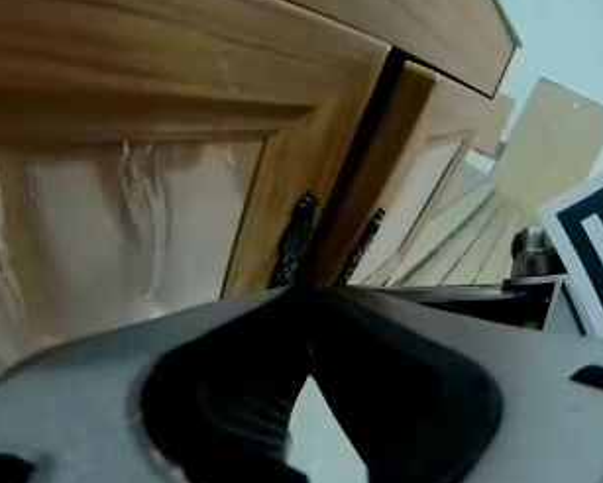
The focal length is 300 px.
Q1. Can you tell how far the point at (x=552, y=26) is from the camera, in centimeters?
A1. The range from the camera to the point at (x=552, y=26) is 130.7 centimetres.

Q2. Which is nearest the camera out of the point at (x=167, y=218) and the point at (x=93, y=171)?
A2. In this photo, of the point at (x=167, y=218) and the point at (x=93, y=171), the one closer to the camera is the point at (x=93, y=171).

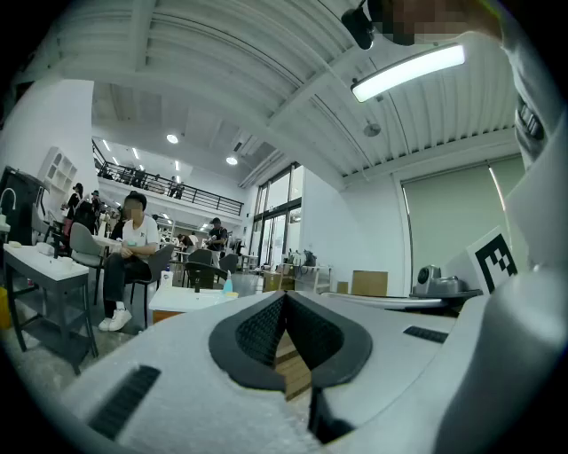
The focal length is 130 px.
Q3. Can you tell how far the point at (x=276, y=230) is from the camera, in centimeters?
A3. The range from the camera to the point at (x=276, y=230) is 489.1 centimetres.

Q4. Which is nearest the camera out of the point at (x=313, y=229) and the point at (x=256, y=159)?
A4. In this photo, of the point at (x=313, y=229) and the point at (x=256, y=159), the one closer to the camera is the point at (x=313, y=229).

